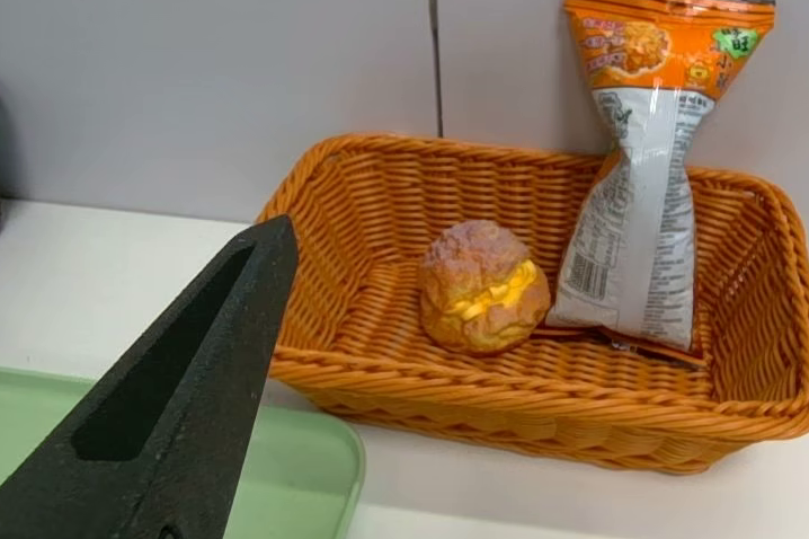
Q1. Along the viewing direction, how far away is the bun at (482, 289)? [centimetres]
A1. Approx. 40.7 cm

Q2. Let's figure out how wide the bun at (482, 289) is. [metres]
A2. Approx. 0.075 m

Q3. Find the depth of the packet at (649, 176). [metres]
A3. Approx. 0.367 m

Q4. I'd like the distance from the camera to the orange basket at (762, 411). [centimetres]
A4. Approx. 30.8 cm

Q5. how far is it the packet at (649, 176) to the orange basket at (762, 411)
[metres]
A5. Approx. 0.127 m

